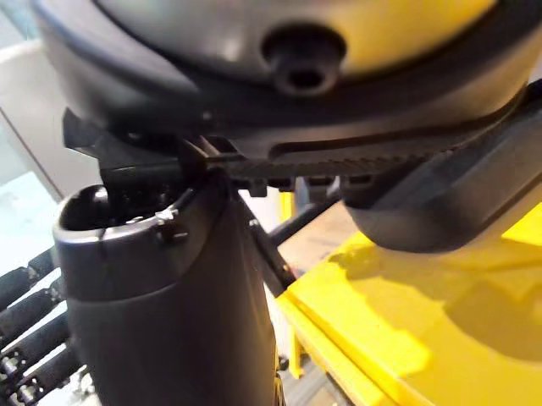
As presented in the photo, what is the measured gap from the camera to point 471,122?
0.199 ft

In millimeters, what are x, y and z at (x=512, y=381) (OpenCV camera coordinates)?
(103, 76, 108)

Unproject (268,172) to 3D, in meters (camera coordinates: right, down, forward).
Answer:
(-0.002, -0.010, 0.076)

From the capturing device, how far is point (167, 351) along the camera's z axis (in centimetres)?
5.5

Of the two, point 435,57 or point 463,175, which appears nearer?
point 435,57

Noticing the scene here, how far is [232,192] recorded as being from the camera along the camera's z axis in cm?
6.9

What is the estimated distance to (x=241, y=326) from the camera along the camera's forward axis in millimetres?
67

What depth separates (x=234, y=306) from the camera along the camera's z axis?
6.5 centimetres

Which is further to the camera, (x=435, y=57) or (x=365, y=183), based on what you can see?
(x=365, y=183)

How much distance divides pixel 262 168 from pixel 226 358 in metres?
0.051

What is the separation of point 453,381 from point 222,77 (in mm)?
157

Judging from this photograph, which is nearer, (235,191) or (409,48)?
(409,48)

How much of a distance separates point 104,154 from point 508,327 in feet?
0.601

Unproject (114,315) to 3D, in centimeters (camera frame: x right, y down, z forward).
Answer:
(-3.3, 2.2, 5.2)

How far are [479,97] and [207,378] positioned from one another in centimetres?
8.9

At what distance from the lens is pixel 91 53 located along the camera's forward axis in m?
0.051

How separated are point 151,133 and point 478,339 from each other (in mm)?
170

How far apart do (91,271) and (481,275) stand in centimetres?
14.5

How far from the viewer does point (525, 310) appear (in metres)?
0.128

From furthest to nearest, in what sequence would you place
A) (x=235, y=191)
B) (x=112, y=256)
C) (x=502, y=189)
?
(x=502, y=189) > (x=235, y=191) > (x=112, y=256)

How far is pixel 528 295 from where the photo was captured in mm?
135

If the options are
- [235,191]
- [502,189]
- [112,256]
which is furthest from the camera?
[502,189]

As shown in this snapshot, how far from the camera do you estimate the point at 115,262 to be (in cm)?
4.9
